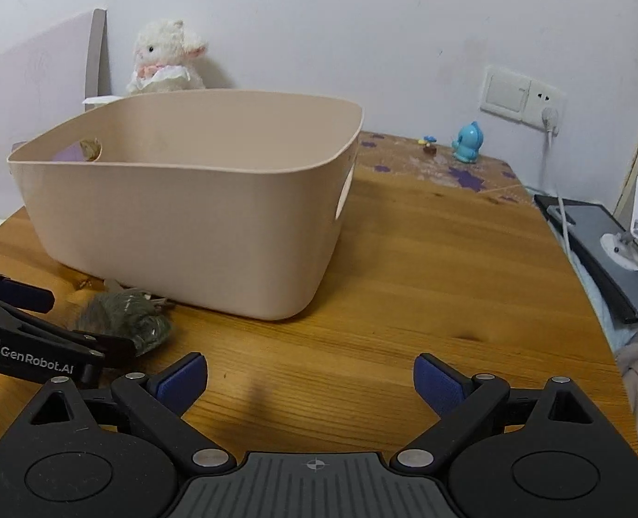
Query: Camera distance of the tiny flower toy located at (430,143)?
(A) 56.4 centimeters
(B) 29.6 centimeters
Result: A
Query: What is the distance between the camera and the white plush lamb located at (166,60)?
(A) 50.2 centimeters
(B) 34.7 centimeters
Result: A
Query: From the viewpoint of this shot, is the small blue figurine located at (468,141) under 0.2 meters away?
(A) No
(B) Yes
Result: A
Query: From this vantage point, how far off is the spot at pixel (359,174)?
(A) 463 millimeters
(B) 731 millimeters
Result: A
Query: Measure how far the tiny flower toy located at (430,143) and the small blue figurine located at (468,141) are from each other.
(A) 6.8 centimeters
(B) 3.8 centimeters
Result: A
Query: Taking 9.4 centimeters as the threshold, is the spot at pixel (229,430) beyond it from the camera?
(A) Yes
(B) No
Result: A
